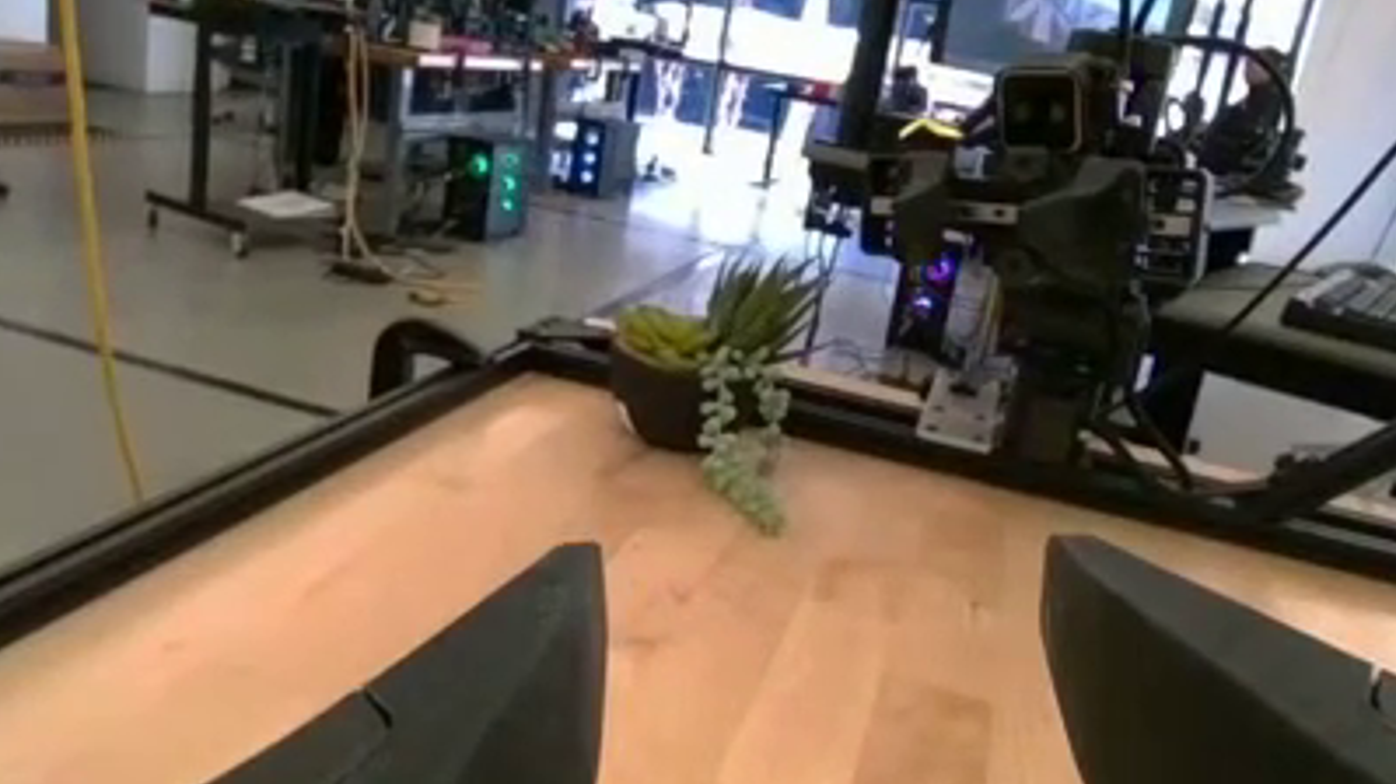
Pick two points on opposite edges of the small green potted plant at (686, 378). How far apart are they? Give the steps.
Real size ≈ 10.7 cm
Edge pixels: (612, 365), (784, 396)
Size in the image = √((784 - 612)² + (396 - 365)²) = 175 px
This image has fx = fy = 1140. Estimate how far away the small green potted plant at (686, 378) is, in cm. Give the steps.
Distance from the camera = focal length · real size / size in the image = 1140 · 10.7 / 175 = 69.7 cm
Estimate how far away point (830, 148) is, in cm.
139.7
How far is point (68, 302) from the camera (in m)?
3.298
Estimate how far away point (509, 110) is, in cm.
533.4
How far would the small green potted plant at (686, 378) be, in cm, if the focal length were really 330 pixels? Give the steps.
Distance from the camera = focal length · real size / size in the image = 330 · 10.7 / 175 = 20.2 cm
